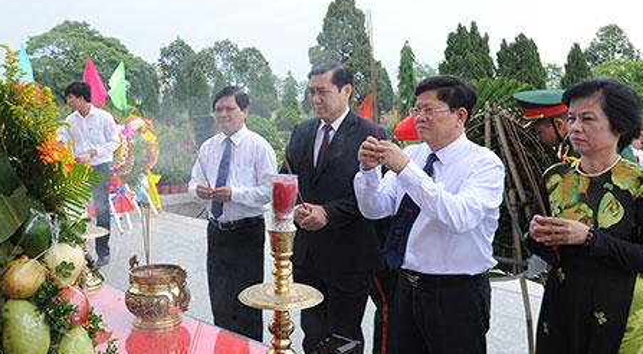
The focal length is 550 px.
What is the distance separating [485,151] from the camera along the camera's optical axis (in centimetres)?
233

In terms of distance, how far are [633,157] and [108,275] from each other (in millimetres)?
4928

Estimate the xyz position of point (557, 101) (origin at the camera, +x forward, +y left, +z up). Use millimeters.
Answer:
(3016, -1253, 402)

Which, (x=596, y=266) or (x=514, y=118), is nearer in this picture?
(x=596, y=266)

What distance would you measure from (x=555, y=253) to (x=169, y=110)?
17771mm

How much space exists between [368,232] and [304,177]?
18.6 inches

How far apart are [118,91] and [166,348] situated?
8.81 metres

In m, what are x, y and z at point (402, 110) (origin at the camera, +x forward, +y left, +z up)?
(14.72, -2.11, 1.76)

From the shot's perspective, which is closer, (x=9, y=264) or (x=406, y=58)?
(x=9, y=264)

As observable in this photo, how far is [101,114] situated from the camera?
6.62 m

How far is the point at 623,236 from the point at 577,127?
43 centimetres

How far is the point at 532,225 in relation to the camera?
214 cm

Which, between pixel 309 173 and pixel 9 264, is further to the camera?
pixel 309 173

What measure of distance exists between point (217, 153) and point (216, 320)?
1112 mm

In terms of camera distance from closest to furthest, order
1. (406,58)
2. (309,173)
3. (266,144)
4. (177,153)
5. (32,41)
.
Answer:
(309,173) → (266,144) → (177,153) → (406,58) → (32,41)

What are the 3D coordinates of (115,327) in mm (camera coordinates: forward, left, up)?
(2090, 793, -579)

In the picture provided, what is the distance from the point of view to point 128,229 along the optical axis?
8508 mm

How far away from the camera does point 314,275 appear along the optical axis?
9.74 ft

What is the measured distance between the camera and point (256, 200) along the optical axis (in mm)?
3475

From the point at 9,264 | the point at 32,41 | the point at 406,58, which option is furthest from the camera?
the point at 32,41

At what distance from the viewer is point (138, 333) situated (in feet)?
6.67

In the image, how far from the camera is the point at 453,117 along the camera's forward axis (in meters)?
2.32

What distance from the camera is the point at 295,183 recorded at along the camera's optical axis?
1744 mm
